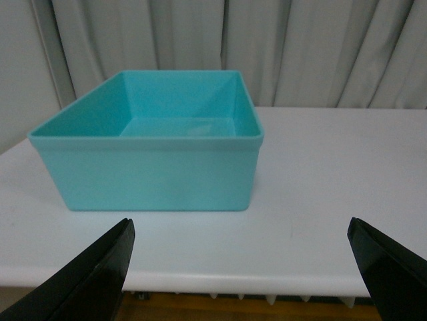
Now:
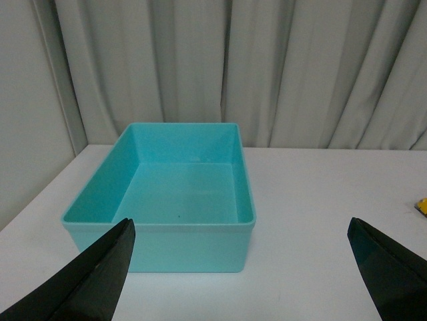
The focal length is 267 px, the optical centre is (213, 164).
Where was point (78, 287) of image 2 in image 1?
on the gripper
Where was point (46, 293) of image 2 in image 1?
on the gripper
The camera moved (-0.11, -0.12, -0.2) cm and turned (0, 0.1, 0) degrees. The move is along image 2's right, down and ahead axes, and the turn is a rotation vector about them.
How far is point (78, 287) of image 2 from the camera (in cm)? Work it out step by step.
In image 1: it moves with the camera, so can't triangulate
Depth ≈ 6.6 cm
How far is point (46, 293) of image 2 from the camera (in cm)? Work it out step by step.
In image 1: it moves with the camera, so can't triangulate
Depth ≈ 6.3 cm
